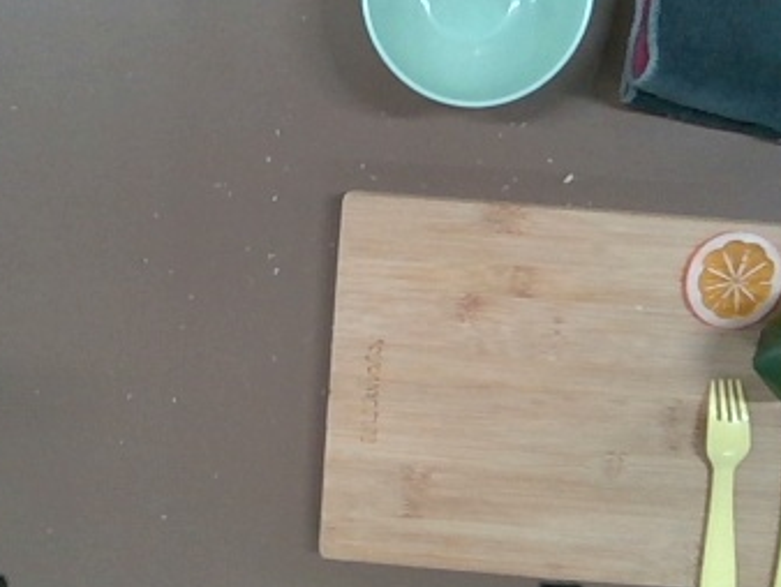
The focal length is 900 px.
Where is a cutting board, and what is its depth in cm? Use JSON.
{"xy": [567, 391], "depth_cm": 54.5}
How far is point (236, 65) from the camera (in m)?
0.53
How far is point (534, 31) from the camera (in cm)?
48.8
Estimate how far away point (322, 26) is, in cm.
51.9
